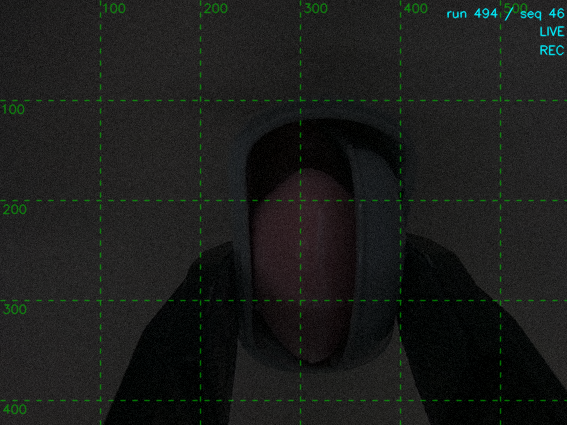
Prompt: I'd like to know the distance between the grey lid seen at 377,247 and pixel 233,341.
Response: 0.038 metres

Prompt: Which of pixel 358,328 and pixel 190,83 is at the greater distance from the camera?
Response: pixel 190,83

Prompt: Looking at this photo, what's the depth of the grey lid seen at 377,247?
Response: 0.070 metres

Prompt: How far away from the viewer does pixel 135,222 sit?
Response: 0.166 metres

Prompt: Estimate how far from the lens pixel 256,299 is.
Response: 0.082 metres

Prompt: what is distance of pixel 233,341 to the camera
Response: 0.078 metres

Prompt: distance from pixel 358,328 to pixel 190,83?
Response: 0.144 metres

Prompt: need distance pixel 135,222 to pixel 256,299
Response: 0.107 metres

